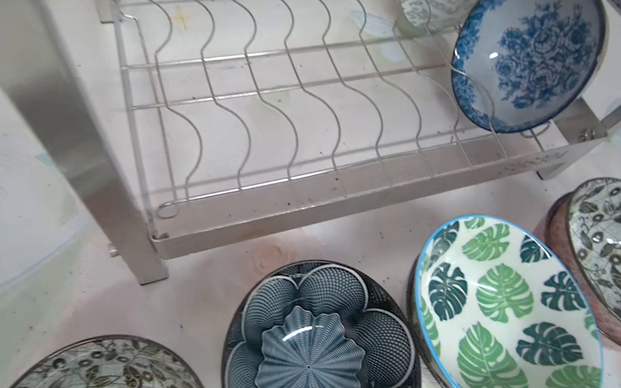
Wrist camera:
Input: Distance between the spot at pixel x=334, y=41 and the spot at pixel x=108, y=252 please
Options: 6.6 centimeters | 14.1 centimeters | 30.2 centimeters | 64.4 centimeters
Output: 30.2 centimeters
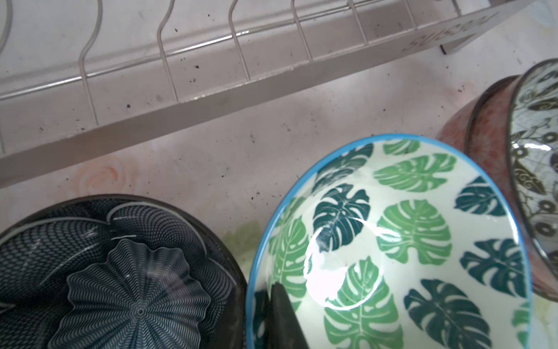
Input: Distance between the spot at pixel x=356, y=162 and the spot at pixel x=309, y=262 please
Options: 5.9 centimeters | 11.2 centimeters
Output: 5.9 centimeters
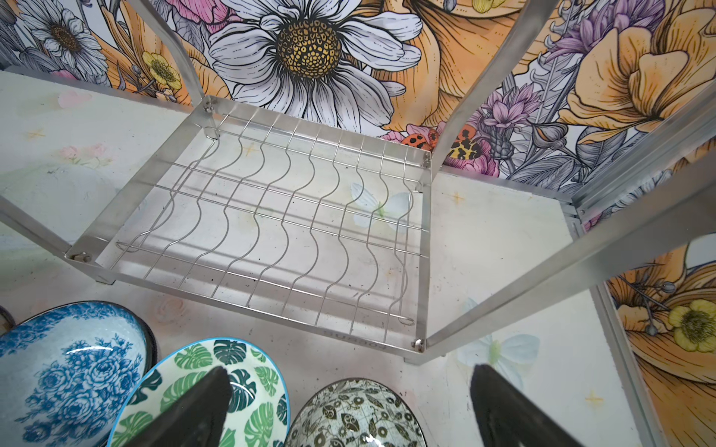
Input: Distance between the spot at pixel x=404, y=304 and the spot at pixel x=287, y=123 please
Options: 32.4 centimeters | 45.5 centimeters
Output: 32.4 centimeters
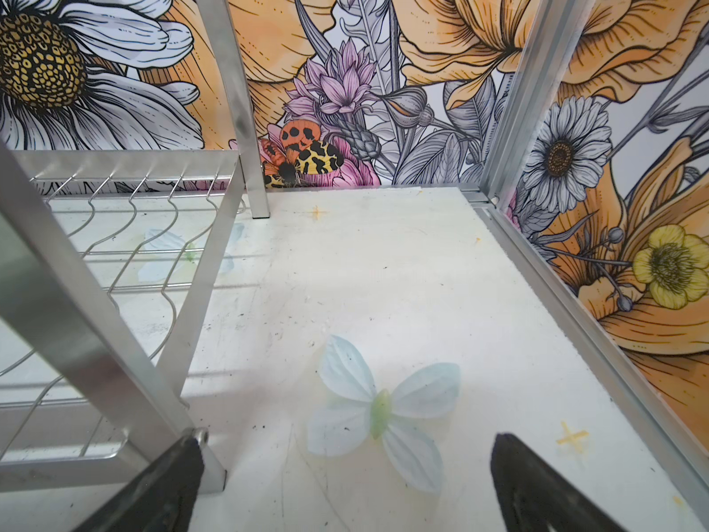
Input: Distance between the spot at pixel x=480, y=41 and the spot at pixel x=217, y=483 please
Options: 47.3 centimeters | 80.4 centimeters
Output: 47.3 centimeters
